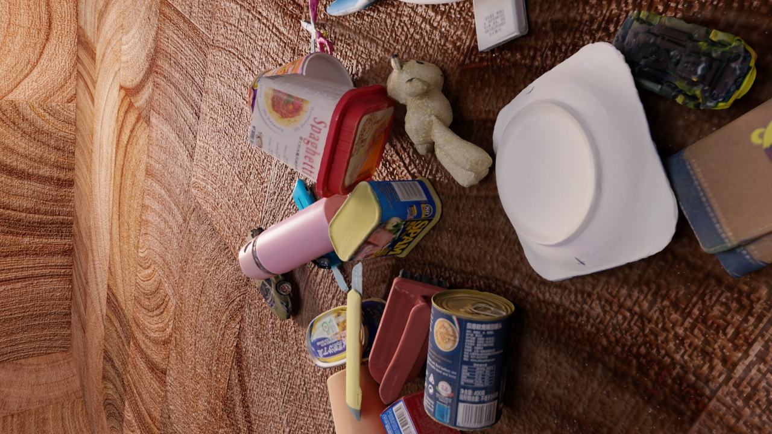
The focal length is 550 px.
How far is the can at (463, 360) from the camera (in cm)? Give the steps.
Opposite edges: (474, 290), (456, 428)
Actual span across the view ≈ 13.1 cm
Apparent span = √((474 - 456)² + (428 - 290)²) = 139 px
Depth = focal length · actual span / apparent span = 550 · 13.1 / 139 = 51.8 cm
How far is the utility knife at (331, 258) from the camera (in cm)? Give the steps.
Opposite edges: (296, 180), (342, 291)
Actual span across the view ≈ 16.6 cm
Apparent span = √((342 - 296)² + (291 - 180)²) = 120 px
Depth = focal length · actual span / apparent span = 550 · 16.6 / 120 = 76.1 cm
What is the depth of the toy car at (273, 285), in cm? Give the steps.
Opposite edges: (247, 234), (290, 317)
Actual span across the view ≈ 14.6 cm
Apparent span = √((290 - 247)² + (317 - 234)²) = 93 px
Depth = focal length · actual span / apparent span = 550 · 14.6 / 93 = 86.3 cm
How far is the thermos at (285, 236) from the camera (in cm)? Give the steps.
Opposite edges: (238, 257), (346, 198)
Actual span across the view ≈ 16.6 cm
Apparent span = √((346 - 238)² + (257 - 198)²) = 123 px
Depth = focal length · actual span / apparent span = 550 · 16.6 / 123 = 74.2 cm
